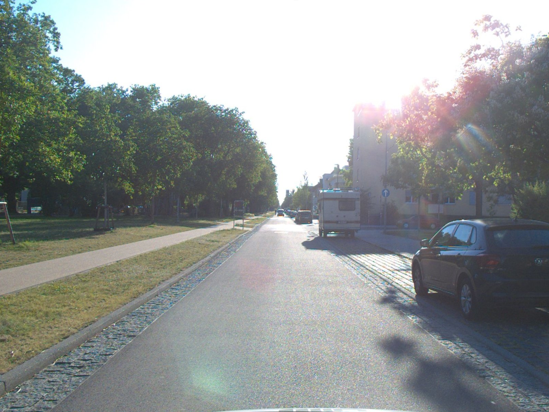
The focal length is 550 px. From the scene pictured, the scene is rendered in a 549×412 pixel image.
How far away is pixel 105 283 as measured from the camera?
1133cm

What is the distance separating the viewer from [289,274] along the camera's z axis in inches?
546

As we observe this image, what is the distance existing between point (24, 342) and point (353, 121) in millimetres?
74397

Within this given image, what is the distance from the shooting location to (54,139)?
46.2 m

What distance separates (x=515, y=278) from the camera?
7232 mm

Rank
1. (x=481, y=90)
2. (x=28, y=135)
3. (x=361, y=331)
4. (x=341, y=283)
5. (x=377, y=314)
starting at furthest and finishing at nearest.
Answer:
(x=28, y=135) → (x=481, y=90) → (x=341, y=283) → (x=377, y=314) → (x=361, y=331)

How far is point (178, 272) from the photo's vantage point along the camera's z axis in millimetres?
13972

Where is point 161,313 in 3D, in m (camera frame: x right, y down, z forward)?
(-1.72, 1.56, 8.51)

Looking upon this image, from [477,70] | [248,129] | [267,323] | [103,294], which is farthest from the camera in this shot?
[248,129]

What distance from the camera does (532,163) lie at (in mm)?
14849

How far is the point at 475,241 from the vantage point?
832 centimetres

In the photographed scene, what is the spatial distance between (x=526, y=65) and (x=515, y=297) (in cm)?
872

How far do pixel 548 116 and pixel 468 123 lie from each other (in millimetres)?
2391

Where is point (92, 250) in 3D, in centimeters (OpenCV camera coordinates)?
(-606, 140, 1870)

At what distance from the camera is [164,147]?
119 feet

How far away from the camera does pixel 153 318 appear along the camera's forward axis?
26.6ft

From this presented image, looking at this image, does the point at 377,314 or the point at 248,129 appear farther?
the point at 248,129

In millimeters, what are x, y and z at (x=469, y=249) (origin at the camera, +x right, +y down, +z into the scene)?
(2995, 638, 8428)

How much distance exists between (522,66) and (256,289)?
29.0ft

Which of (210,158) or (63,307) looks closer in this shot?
(63,307)

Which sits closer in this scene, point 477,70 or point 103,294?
point 103,294

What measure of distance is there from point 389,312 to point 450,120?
335 inches

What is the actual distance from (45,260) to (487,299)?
11586 mm
